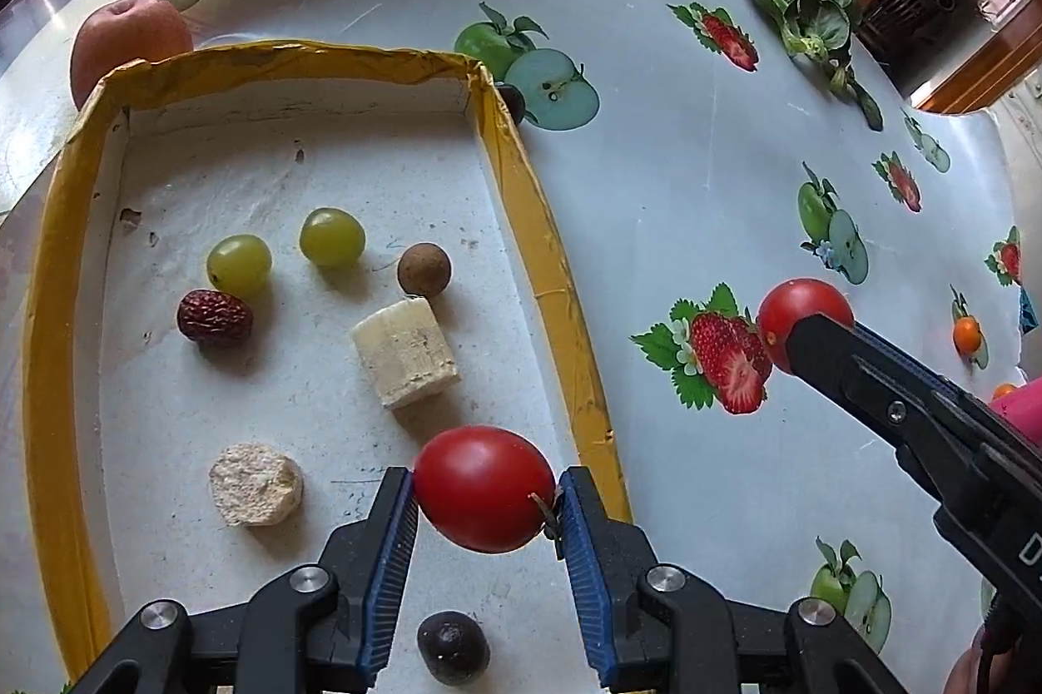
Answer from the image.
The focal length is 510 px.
Considering only the image's vertical axis, the way the reddish apple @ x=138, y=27 lies from the red cherry tomato @ x=476, y=478 is up.
Horizontal move in the image needed to bring the red cherry tomato @ x=476, y=478 to the reddish apple: left.
Against the red cherry tomato @ x=476, y=478, in depth from the camera, the reddish apple is farther.
